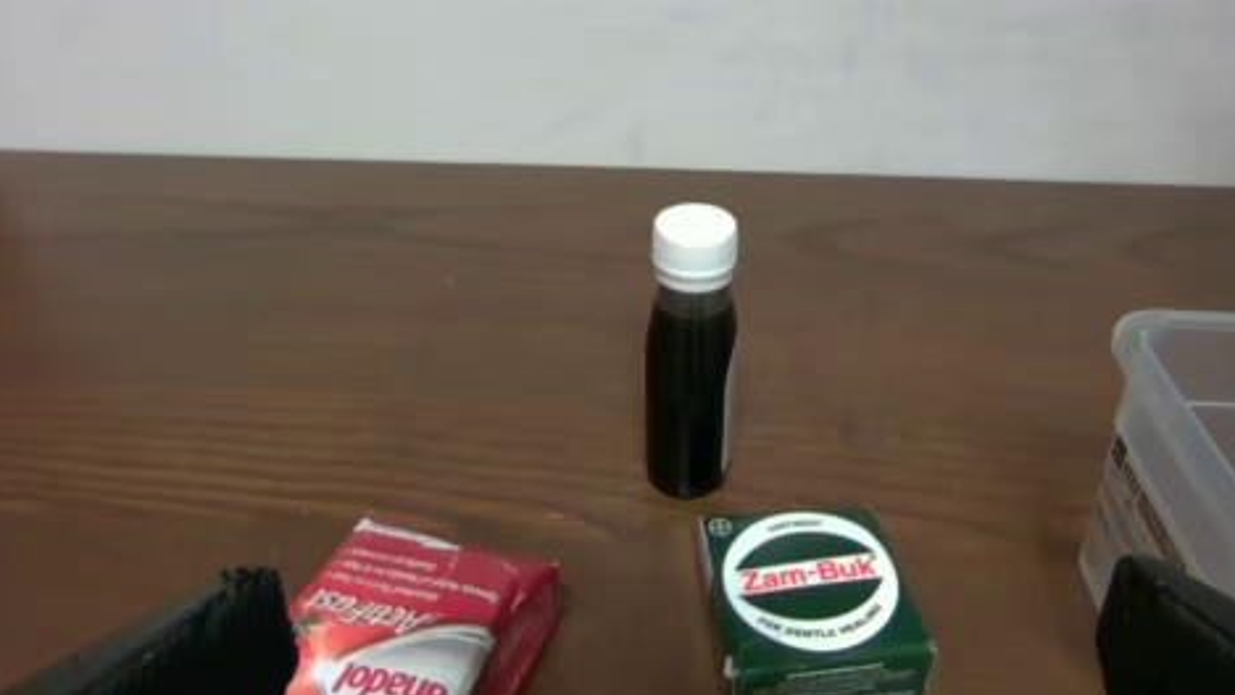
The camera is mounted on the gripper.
Q: When grasped by the same hand, would the white cap located at [696, 230] stick out further from the fingers than the green Zam-Buk box located at [822, 641]? Answer in JSON.
A: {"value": "no"}
Q: If the arm's fingers were set just wide enough for the green Zam-Buk box located at [822, 641], would they be too narrow for the white cap located at [696, 230]? Answer in JSON.
A: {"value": "no"}
